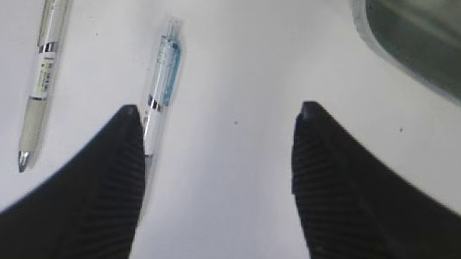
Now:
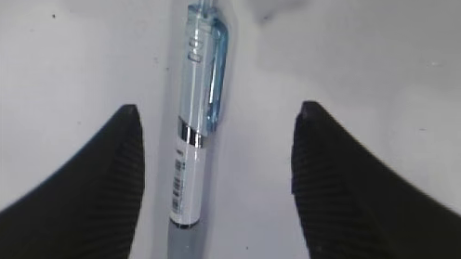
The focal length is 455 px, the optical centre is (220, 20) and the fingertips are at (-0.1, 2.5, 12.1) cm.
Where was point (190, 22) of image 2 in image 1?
[162, 44]
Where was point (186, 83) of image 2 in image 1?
[155, 75]
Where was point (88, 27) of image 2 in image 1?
[112, 42]
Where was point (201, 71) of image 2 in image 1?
[163, 68]
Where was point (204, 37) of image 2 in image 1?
[167, 51]
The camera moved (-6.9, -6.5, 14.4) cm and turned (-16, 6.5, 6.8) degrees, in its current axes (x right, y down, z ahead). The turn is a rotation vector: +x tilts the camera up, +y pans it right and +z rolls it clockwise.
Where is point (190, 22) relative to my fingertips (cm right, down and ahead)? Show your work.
Match in image 1: (162, 44)
Lens distortion: small
Corrected for the turn = (162, 44) rotated by (16, -6.5, -6.8) degrees = (102, -75)
Parallax in y = -75 - 22 = -97 px
Pixels from centre = -75 - 20 = -95 px
Depth = (focal length × move down - pixels from centre × move ahead) / parallax = (455 × (-6.5) - (-95) × 14.4) / (-97) = (-2957.5 - (-1368)) / (-97) = -1589.5 / (-97) = 16.4 cm
Right of the camera = (x - centre x) × depth / focal length = (190 - 220) × 16.4 / 455 = -1.1 cm
Down from the camera = (y - centre y) × depth / focal length = (22 - 20) × 16.4 / 455 = 0.1 cm
Offset = (right, down, depth) - fingertips = (-1.1, 0.1, 16.4) - (-0.1, 2.5, 12.1) = (-1.0, -2.4, 4.3) cm
Would closing now pinch that exact spot? no
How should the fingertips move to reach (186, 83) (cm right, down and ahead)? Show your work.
Match in image 1: (155, 75)
Lens distortion: small
Corrected for the turn = (155, 75) rotated by (16, -6.5, -6.8) degrees = (100, -42)
Parallax in y = -42 - 83 = -125 px
Pixels from centre = -42 - 20 = -62 px
Depth = (focal length × move down - pixels from centre × move ahead) / parallax = (455 × (-6.5) - (-62) × 14.4) / (-125) = (-2957.5 - (-892.8)) / (-125) = -2064.7 / (-125) = 16.5 cm
Right of the camera = (x - centre x) × depth / focal length = (186 - 220) × 16.5 / 455 = -1.2 cm
Down from the camera = (y - centre y) × depth / focal length = (83 - 20) × 16.5 / 455 = 2.3 cm
Offset = (right, down, depth) - fingertips = (-1.2, 2.3, 16.5) - (-0.1, 2.5, 12.1) = (-1.1, -0.2, 4.4) cm
Would closing now pinch that exact spot? no
